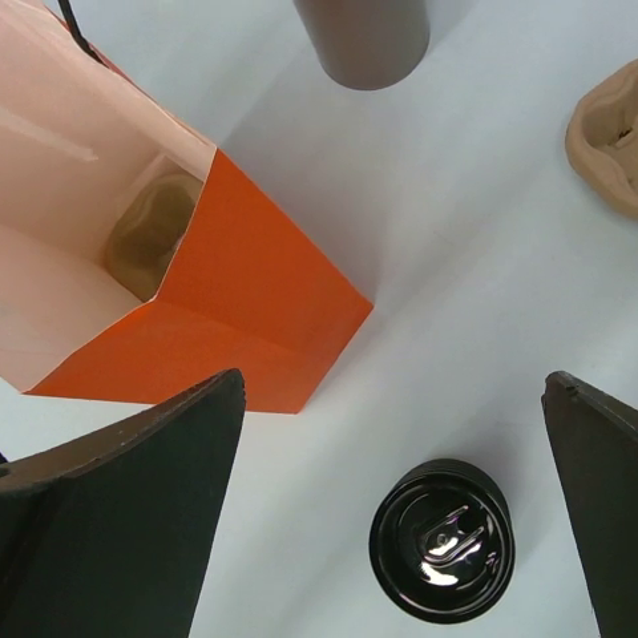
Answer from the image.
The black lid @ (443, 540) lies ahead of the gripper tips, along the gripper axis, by 0.019 m.
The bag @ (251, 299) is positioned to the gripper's left.
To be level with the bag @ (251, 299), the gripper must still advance 0.073 m.
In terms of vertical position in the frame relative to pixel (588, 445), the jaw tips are further up.
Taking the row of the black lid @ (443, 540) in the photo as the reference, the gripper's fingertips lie above it.
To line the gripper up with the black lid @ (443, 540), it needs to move 0.031 m to the right.
